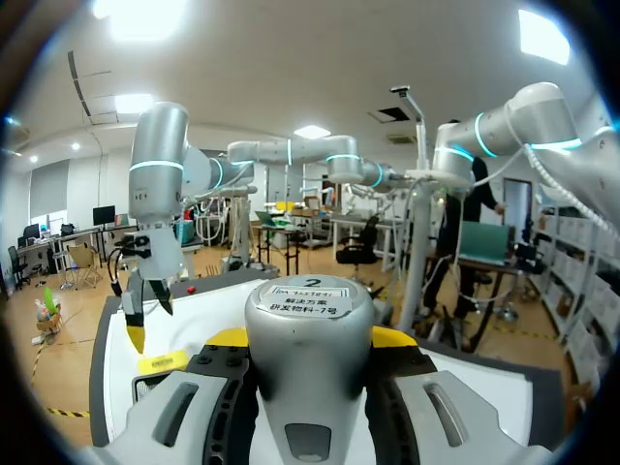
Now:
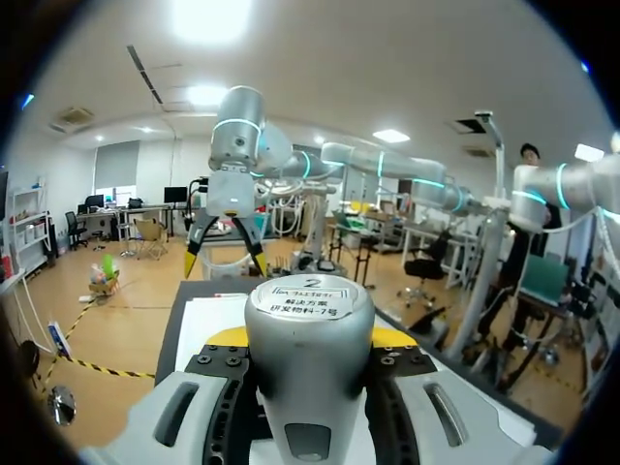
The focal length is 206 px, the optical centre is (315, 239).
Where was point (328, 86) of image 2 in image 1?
[249, 86]
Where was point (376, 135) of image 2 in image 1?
[297, 133]
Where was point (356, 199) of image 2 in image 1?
[280, 199]
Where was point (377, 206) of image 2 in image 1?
[302, 204]
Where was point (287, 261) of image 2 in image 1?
[217, 268]
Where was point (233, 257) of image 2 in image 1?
hidden
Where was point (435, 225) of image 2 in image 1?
[362, 214]
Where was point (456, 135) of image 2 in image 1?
[379, 124]
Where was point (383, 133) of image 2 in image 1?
[303, 130]
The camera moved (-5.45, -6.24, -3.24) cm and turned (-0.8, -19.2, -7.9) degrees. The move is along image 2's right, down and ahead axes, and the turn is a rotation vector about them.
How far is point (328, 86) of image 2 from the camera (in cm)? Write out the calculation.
Match in image 1: (249, 86)
Lens distortion: too large to triangulate
Depth ≈ 221.5 cm
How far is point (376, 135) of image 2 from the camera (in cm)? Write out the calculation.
Match in image 1: (297, 133)
Lens distortion: too large to triangulate
Depth ≈ 388.2 cm
